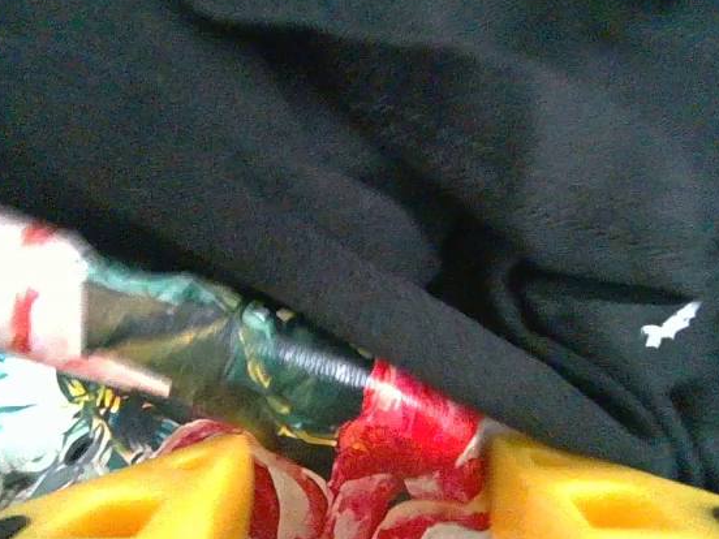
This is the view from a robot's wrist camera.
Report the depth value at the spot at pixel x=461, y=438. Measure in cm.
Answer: I'd estimate 8.0 centimeters.
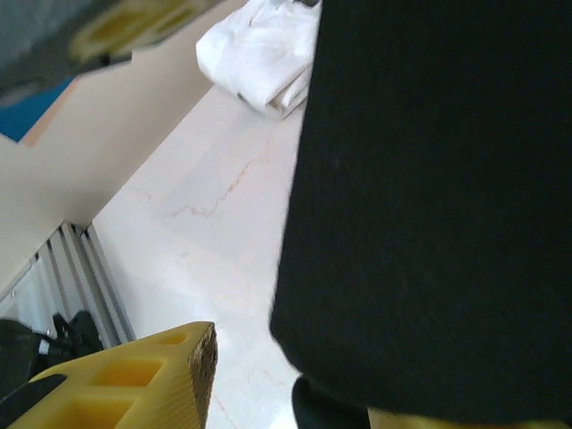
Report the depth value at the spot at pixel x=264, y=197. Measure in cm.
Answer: I'd estimate 38.4 centimeters.
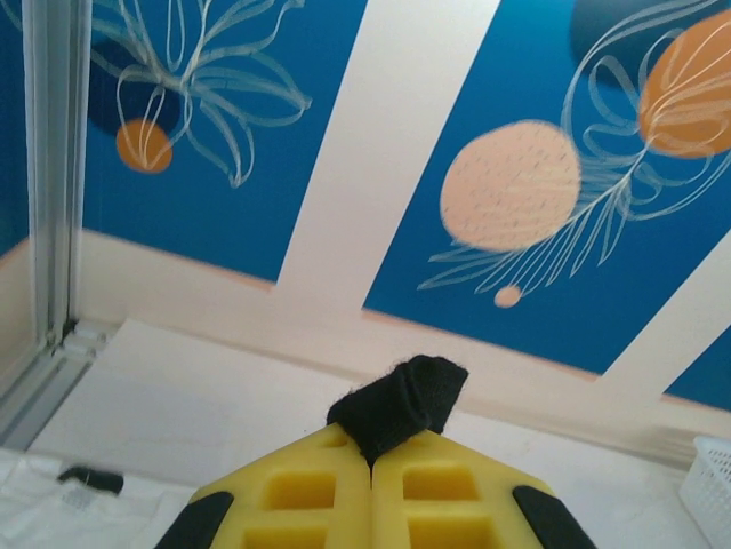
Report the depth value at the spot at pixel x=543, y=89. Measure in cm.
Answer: I'd estimate 48.5 centimeters.
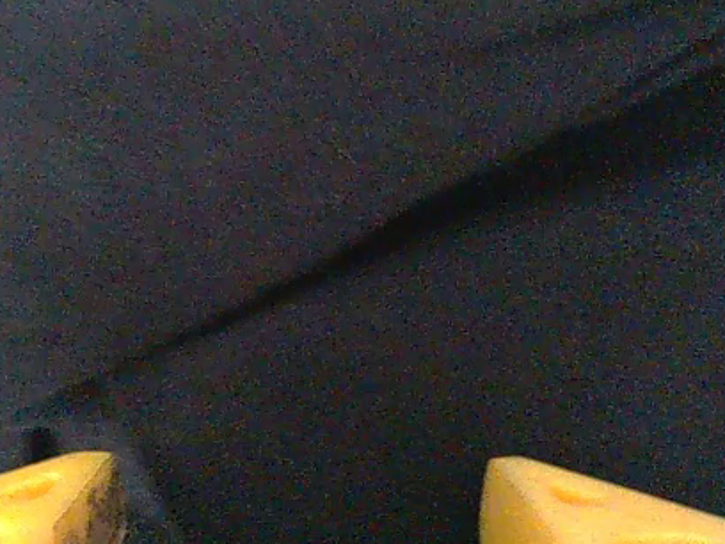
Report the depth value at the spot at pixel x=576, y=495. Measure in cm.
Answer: I'd estimate 8.3 centimeters.
